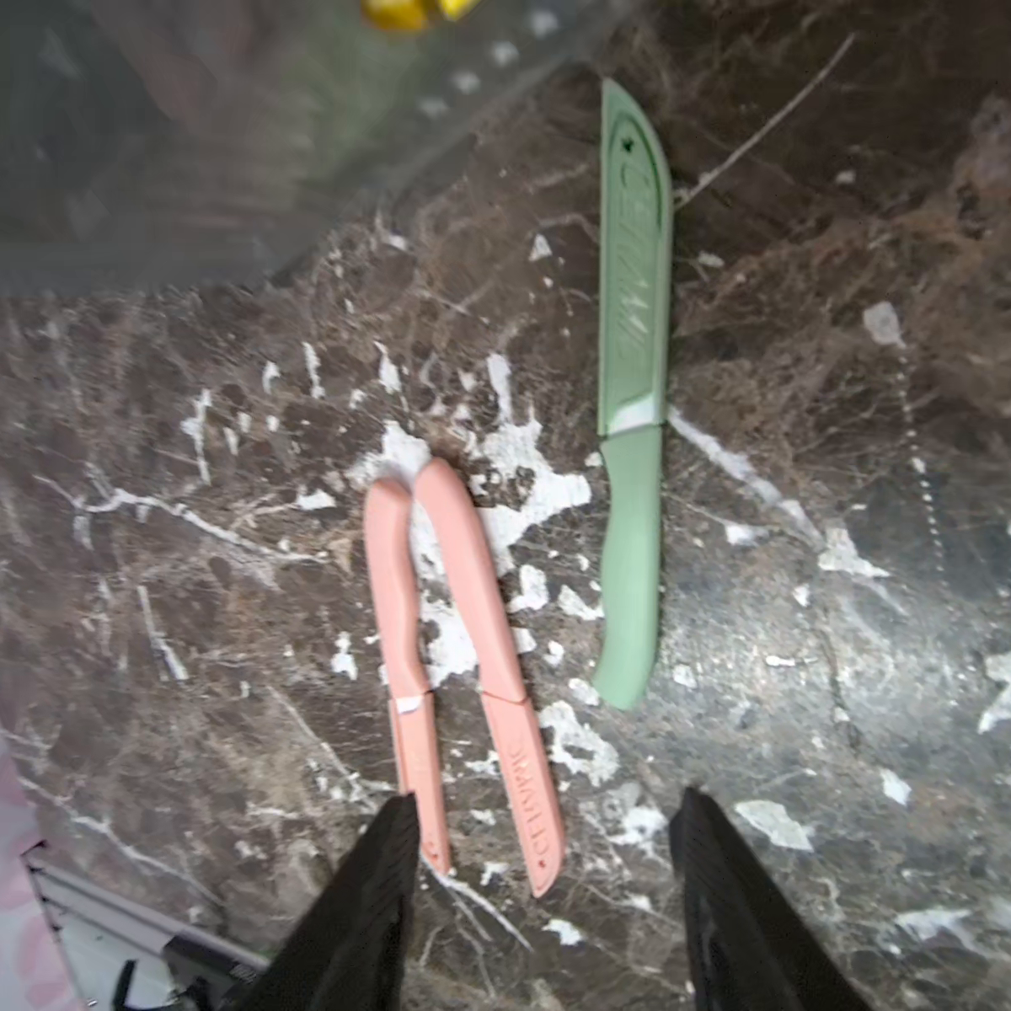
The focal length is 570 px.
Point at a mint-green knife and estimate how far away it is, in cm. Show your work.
Position in the image: (636, 180)
Edges: (599, 394), (665, 395)
Size in pixels = √((665 − 599)² + (395 − 394)²) = 66 px
Physical size ≈ 1.9 cm
Distance from the camera = focal length × physical size / size in pixels = 570 × 1.9 / 66 = 16.4 cm
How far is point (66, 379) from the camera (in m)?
0.298
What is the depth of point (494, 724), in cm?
22.0
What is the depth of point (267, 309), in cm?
22.6
